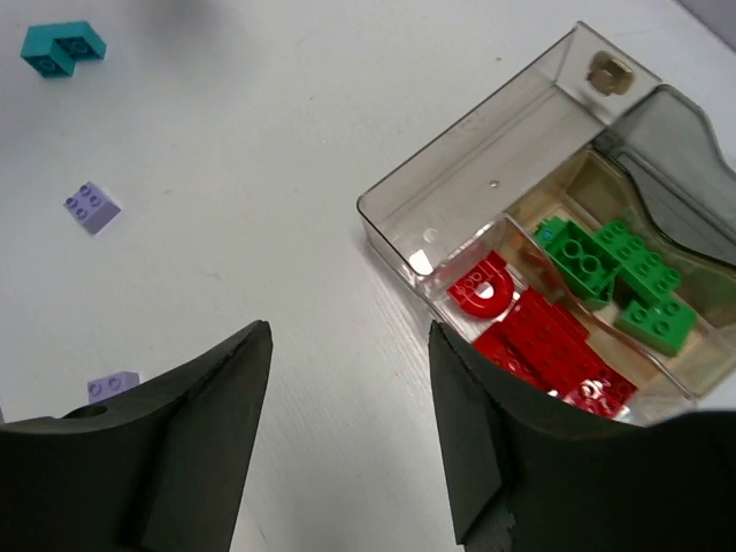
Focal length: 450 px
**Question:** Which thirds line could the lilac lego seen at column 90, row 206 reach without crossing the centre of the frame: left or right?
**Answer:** left

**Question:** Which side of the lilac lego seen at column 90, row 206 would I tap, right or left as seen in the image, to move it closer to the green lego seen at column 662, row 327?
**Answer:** left

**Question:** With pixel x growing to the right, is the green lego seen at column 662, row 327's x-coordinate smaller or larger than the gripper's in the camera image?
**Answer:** larger

